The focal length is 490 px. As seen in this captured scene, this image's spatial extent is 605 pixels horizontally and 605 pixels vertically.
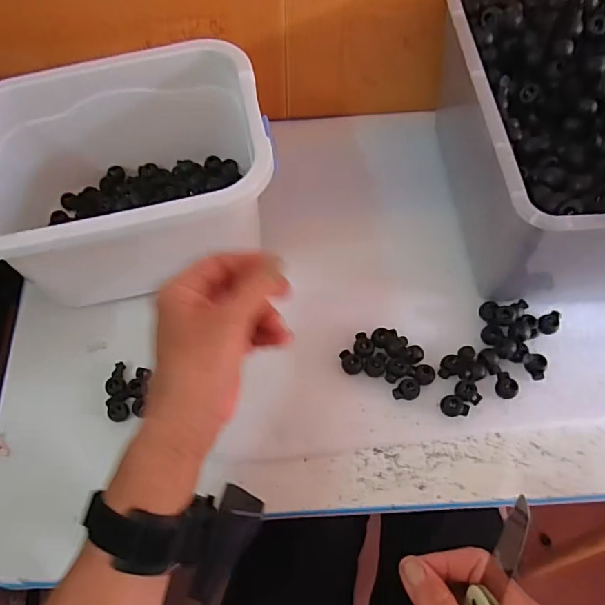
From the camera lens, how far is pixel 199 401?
0.274 meters

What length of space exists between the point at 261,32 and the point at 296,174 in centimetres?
13.9

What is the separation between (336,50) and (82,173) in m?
0.292

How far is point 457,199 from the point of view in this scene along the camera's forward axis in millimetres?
529

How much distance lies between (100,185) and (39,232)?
150mm

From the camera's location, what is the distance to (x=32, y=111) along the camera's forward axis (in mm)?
464

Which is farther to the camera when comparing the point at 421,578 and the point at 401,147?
the point at 401,147

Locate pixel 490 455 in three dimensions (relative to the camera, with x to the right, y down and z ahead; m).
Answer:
(0.153, 0.127, 0.399)

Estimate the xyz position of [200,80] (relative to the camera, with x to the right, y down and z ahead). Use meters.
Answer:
(-0.093, -0.196, 0.470)

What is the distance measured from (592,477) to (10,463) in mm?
480

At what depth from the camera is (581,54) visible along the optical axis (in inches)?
16.31

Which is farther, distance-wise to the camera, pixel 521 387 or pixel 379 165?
pixel 379 165

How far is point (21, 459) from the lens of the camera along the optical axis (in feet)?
1.309

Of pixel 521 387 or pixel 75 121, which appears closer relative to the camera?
pixel 521 387

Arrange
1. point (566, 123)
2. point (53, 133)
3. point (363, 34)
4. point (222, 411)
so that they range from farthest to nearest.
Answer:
point (363, 34) → point (53, 133) → point (566, 123) → point (222, 411)

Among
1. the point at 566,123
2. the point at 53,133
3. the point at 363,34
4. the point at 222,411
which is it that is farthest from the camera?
the point at 363,34

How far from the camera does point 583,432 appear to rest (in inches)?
16.30

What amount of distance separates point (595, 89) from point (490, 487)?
1.016 ft

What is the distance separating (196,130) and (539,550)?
3.168 feet

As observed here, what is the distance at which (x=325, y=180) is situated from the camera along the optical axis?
0.580m

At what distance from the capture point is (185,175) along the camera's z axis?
1.693 feet

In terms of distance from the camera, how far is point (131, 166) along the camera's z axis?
53.1 centimetres

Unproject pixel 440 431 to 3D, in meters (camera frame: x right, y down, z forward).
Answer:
(0.113, 0.108, 0.404)
